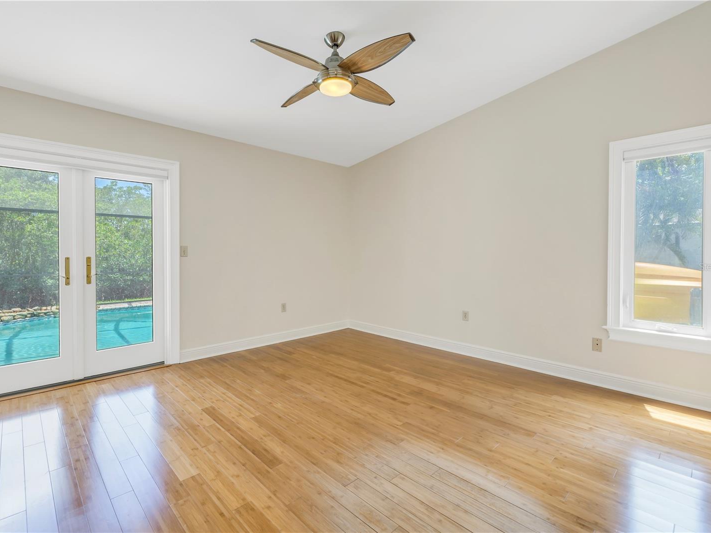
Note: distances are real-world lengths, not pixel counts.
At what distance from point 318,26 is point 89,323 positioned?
3460 millimetres

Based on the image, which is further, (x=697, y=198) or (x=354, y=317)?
(x=354, y=317)

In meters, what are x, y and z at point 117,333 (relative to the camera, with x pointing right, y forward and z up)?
(-2.53, 3.49, -0.71)

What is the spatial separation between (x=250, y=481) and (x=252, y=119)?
3.51 m

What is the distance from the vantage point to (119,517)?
5.15 feet

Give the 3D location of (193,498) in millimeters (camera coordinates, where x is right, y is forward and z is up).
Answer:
(-839, 1710, -1195)

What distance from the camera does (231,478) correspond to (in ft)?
6.15

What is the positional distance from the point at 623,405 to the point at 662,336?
0.69 m

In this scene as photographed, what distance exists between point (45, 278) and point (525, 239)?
192 inches

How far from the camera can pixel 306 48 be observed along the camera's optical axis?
108 inches

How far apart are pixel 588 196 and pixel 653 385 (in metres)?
1.80

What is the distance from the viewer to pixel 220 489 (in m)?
1.79

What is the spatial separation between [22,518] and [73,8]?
9.52 feet

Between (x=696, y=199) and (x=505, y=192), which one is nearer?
(x=696, y=199)

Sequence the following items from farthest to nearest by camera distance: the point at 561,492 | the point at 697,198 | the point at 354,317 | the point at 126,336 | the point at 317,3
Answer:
1. the point at 354,317
2. the point at 126,336
3. the point at 697,198
4. the point at 317,3
5. the point at 561,492

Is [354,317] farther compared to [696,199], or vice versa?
[354,317]

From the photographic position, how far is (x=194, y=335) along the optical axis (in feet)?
13.0

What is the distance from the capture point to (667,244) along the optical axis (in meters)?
3.06

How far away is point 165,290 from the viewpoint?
3791mm

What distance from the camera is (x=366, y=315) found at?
220 inches

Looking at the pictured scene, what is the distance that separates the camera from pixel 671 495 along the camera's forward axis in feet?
6.02

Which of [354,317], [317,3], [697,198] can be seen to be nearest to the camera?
[317,3]

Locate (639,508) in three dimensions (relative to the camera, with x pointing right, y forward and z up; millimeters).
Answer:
(1401, 1732, -1202)
